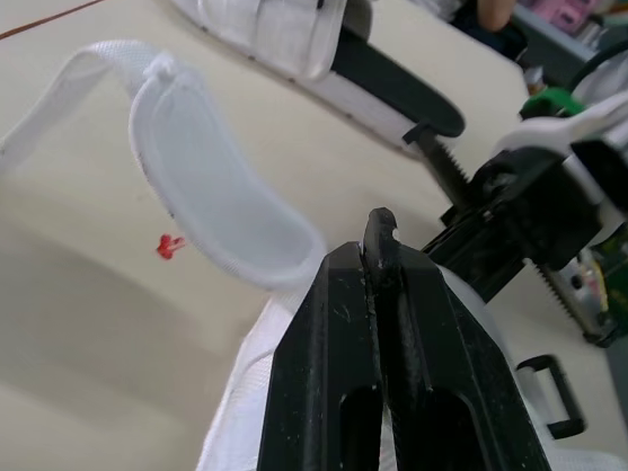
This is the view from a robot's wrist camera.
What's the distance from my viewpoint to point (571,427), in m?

0.167 m.

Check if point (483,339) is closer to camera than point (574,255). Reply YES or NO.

YES.

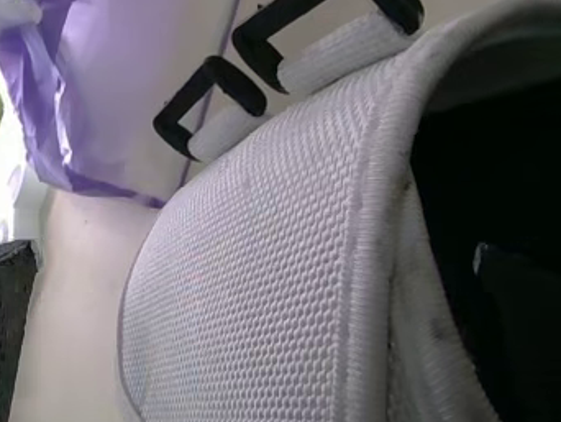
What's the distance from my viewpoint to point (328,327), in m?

0.088 m.

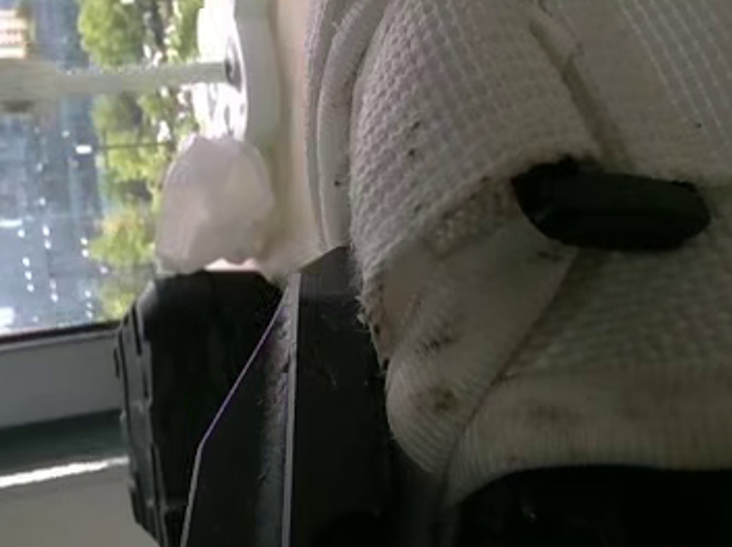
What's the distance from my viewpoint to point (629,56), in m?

0.067 m.

